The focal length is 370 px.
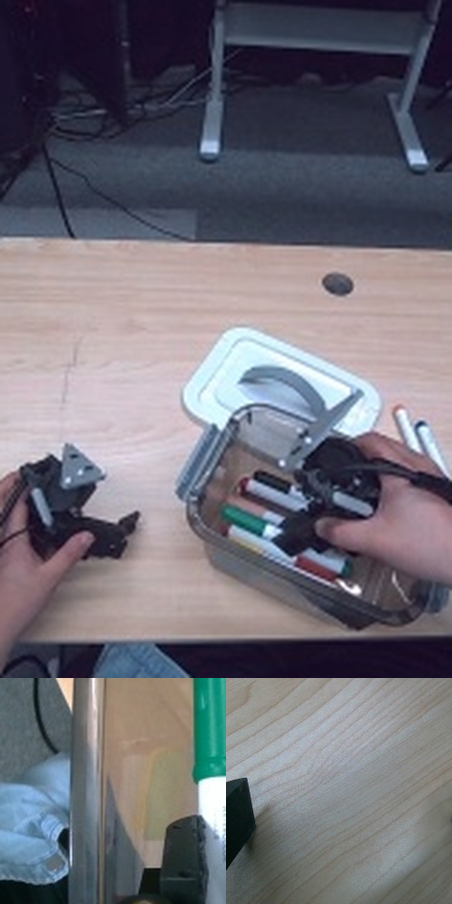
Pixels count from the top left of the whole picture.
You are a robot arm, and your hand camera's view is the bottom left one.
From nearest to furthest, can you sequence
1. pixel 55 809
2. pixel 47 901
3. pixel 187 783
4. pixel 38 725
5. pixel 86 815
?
pixel 86 815, pixel 187 783, pixel 47 901, pixel 55 809, pixel 38 725

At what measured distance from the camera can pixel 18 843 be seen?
31.0cm

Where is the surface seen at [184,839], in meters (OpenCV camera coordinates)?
(0.017, 0.012, 0.088)

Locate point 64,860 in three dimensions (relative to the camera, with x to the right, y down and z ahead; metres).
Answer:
(-0.035, 0.052, 0.289)

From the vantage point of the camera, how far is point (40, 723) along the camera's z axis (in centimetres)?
109.1

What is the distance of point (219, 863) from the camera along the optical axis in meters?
0.091

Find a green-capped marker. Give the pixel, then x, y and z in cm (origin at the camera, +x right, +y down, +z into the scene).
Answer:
[223,726], at (3.0, -1.7, 9.8)

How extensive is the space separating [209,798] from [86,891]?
41 millimetres

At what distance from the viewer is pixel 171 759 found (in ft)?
0.754

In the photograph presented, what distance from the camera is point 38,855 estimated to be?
0.299 m

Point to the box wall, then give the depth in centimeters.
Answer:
(88, 786), 10.6 centimeters

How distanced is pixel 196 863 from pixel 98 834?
0.034m

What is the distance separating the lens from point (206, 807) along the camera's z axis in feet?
0.321

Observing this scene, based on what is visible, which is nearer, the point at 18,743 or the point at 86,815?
the point at 86,815

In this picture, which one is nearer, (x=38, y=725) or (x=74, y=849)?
(x=74, y=849)

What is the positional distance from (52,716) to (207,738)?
1017 millimetres

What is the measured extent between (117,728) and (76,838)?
1.49 inches

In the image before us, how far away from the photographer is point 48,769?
1.309 ft

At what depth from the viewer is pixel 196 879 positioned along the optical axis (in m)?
0.072
